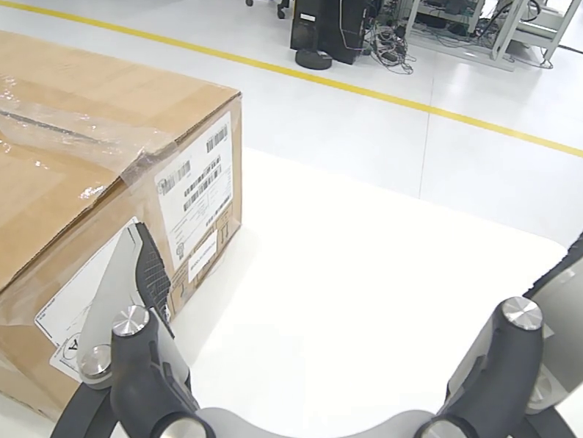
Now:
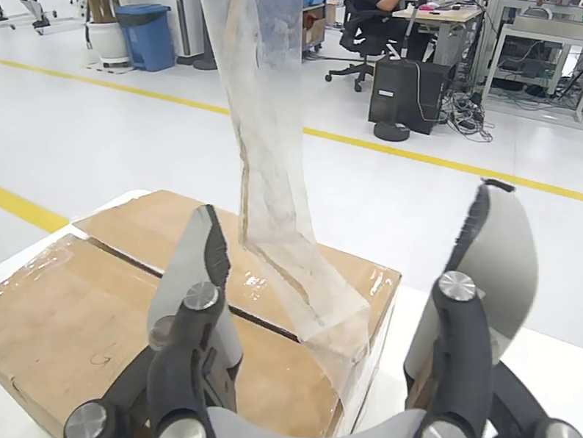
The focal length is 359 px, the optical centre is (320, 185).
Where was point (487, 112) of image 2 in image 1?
[410, 46]
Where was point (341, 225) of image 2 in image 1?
[256, 147]
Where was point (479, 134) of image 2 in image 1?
[401, 67]
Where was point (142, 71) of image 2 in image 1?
out of view
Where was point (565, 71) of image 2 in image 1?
[485, 11]
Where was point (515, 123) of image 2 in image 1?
[436, 58]
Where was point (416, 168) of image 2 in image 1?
[336, 95]
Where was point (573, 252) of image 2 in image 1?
[473, 169]
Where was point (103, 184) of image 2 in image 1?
out of view
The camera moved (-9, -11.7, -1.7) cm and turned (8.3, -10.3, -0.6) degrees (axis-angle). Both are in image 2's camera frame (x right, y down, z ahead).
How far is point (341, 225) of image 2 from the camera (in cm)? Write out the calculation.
Match in image 1: (256, 147)
Lens distortion: small
Corrected for the turn = (256, 147) rotated by (-8.3, 10.3, 0.6) degrees = (322, 199)
Disparity in y = 199 − 225 = -26 px
Pixels from centre = 199 − 185 = 14 px
Depth = (focal length × move down − pixels from centre × move ahead) / disparity = (359 × (-11.7) − 14 × (-1.7)) / (-26) = (-4200.3 − (-23.8)) / (-26) = -4176.5 / (-26) = 160.6 cm
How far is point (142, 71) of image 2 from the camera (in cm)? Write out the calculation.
Match in image 1: out of view, so can't triangulate
Depth by eye ≈ 322.6 cm
